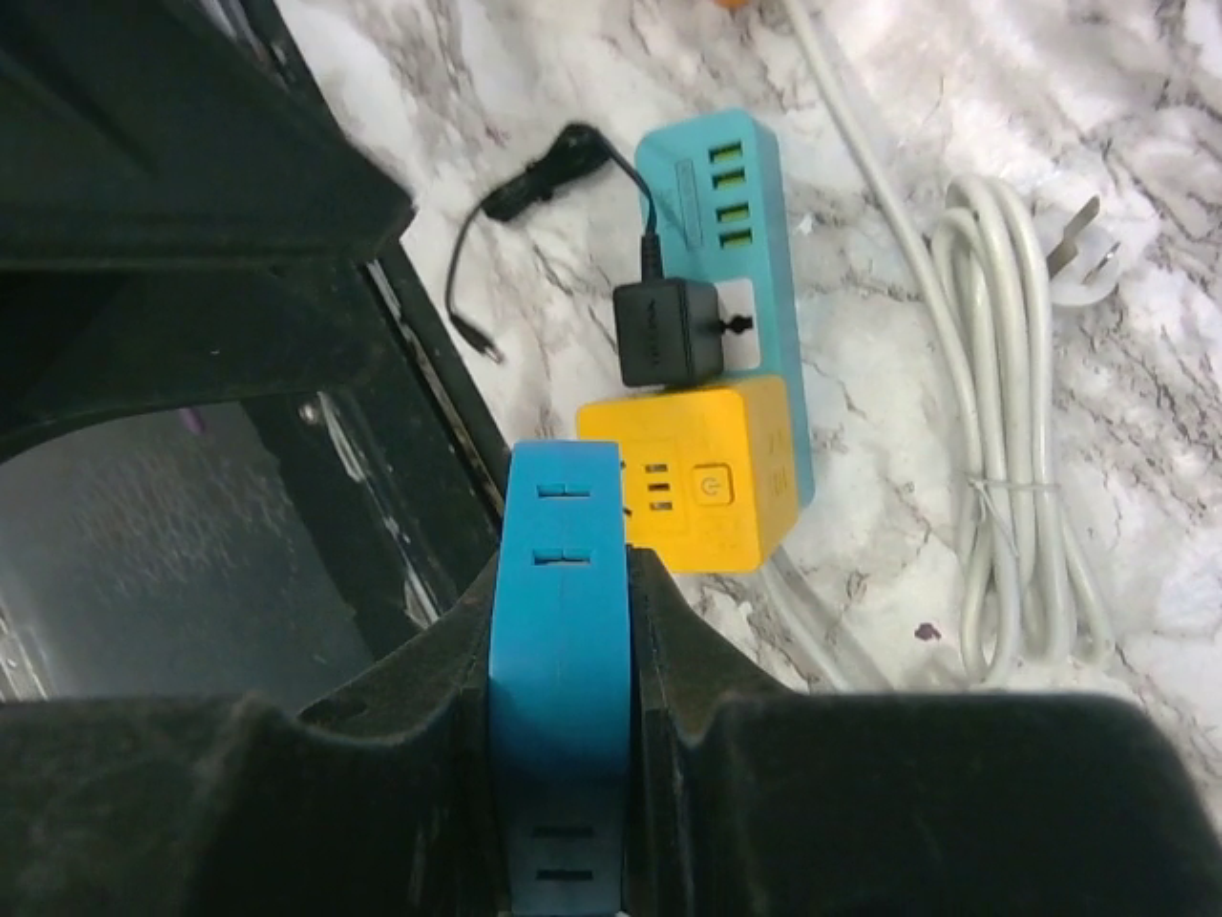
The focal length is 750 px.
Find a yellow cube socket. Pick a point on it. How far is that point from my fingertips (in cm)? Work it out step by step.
Where the fingertips would meet: at (587, 562), depth ≈ 14.9 cm
Yellow cube socket: at (711, 491), depth ≈ 23.6 cm
Forward = object depth - fingertip depth = 23.6 - 14.9 = 8.7 cm
Right of the fingertips ≈ 3.5 cm
Down from the fingertips ≈ -1.1 cm
Distance = sqrt(forward^2 + right^2 + down^2) = sqrt(8.7^2 + 3.5^2 + (-1.1)^2) = 9.4 cm
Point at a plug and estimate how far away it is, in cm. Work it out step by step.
Pixel: (669, 316)
Opposite edges: (668, 279), (668, 386)
Span in pixels = 386 - 279 = 107 px
Physical span ≈ 3.5 cm
Distance = focal length * physical span / span in pixels = 750 * 3.5 / 107 = 24.5 cm
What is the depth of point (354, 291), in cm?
40.6
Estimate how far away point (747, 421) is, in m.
0.23
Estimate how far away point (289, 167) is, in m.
0.11
